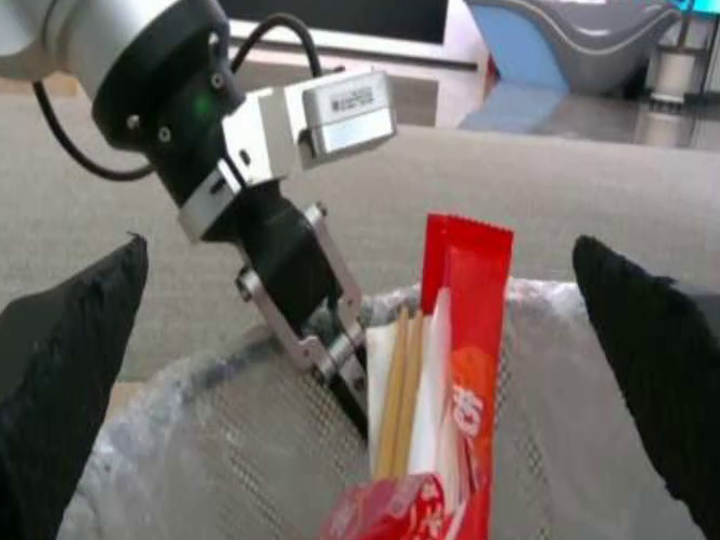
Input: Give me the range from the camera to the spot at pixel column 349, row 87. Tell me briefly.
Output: Close to 8.1 inches.
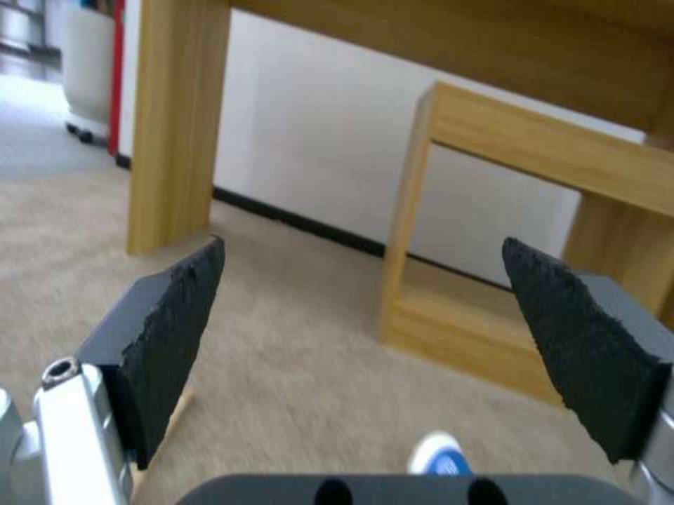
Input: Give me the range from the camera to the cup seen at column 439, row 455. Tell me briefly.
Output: Close to 19.9 inches.
